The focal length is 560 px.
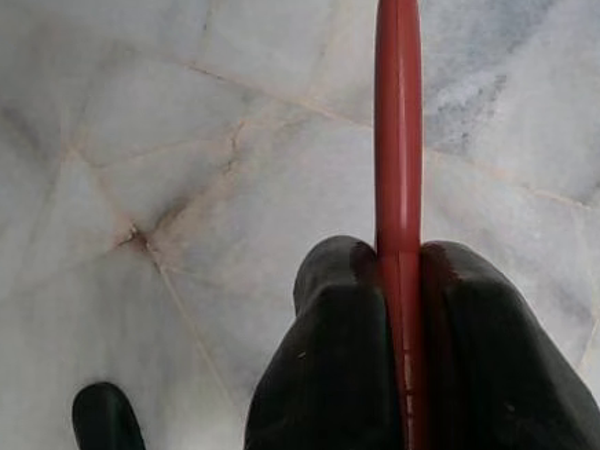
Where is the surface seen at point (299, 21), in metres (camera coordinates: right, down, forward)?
(0.000, -0.245, 0.681)

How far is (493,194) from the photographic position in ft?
2.090

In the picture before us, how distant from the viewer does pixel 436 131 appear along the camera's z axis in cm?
64.7

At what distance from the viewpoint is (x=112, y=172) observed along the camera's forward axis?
660mm

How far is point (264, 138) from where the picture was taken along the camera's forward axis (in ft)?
2.147

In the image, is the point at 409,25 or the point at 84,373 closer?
the point at 409,25

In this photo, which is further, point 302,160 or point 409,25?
point 302,160

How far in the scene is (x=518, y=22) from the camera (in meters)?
0.667

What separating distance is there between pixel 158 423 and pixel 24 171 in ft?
1.085

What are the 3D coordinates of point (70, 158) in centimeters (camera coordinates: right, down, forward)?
(-26.6, -7.6, 66.3)

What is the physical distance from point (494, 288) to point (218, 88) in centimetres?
62.4

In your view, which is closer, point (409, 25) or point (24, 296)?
point (409, 25)

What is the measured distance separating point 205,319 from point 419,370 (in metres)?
0.588

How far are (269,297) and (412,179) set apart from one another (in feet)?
1.826

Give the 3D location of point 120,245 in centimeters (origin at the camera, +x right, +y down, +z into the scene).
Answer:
(-20.6, 2.4, 65.2)

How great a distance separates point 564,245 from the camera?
0.626 m

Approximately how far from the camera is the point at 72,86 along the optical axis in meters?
0.672

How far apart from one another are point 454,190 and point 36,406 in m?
0.542

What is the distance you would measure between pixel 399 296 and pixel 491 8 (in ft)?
2.233

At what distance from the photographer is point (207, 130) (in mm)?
659

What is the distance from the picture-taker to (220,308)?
2.111ft
